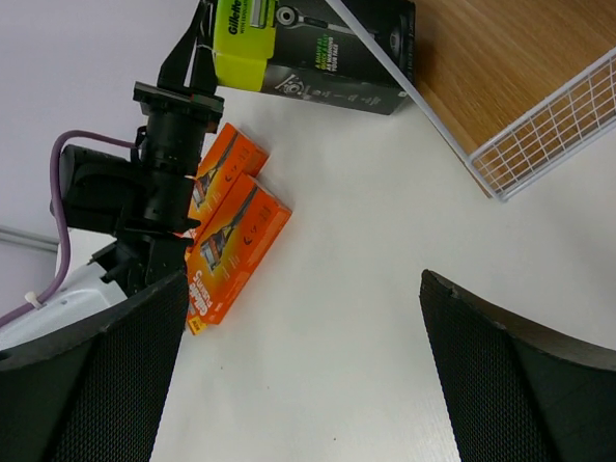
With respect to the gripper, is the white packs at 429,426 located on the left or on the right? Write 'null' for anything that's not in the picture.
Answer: null
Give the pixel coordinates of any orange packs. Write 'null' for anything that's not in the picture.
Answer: 235,244
